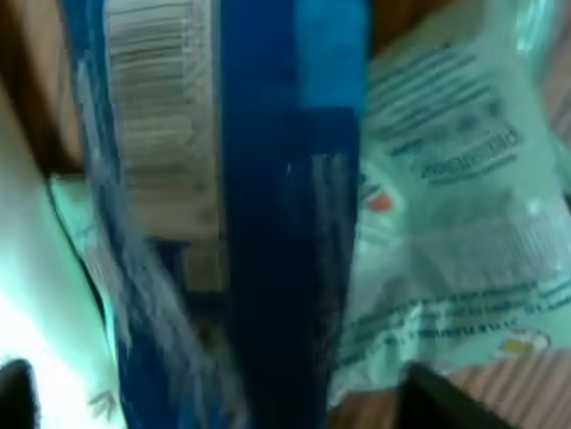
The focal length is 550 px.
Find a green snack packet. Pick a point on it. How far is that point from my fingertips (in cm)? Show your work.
Where the fingertips would meet: at (212, 391), depth: about 9.5 cm
Green snack packet: at (487, 278), depth: about 10.3 cm
Forward = object depth - fingertip depth = 10.3 - 9.5 = 0.8 cm
Right of the fingertips: about 5.2 cm
Down from the fingertips: about -1.8 cm
Distance = sqrt(forward^2 + right^2 + down^2) = sqrt(0.8^2 + 5.2^2 + (-1.8)^2) = 5.6 cm
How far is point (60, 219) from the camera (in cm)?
13.9
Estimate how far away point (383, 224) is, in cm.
10.9
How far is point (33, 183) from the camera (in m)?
0.132
